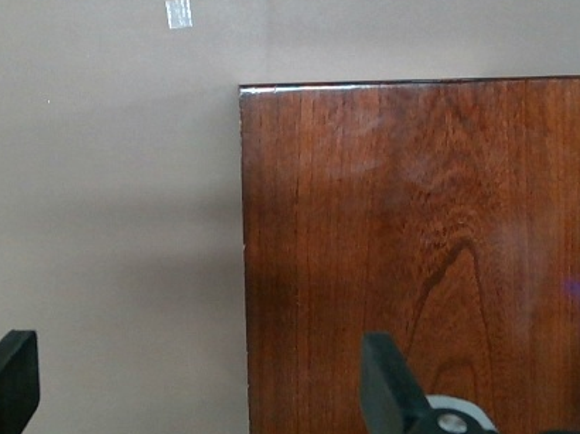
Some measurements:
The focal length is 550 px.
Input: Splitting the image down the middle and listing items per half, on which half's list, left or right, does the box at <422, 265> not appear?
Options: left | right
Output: left
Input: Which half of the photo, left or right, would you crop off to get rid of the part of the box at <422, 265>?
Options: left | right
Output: right
